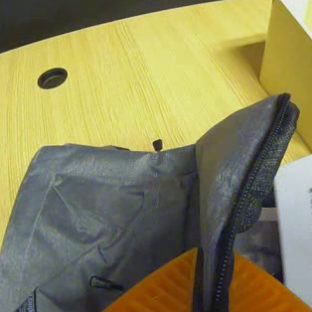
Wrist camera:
Which one is deeper in the image, the grey schoolbag seen at <88, 220> or the wooden table seen at <108, 71>?
The wooden table.

Along the viewing direction, how far away is the surface at <193, 12>?
Around 61.9 centimetres.

Along the viewing direction, how far away is the surface at <106, 30>?
Around 60.3 centimetres.

I need to know which of the surface at <40, 214> and the surface at <152, 149> is farther from the camera.
The surface at <152, 149>.

Can you tell me which is farther away, the surface at <232, 290> or the surface at <133, 141>?
The surface at <133, 141>.

How far off is the surface at <214, 10> from whoever took this picture?
Around 62.0 centimetres.

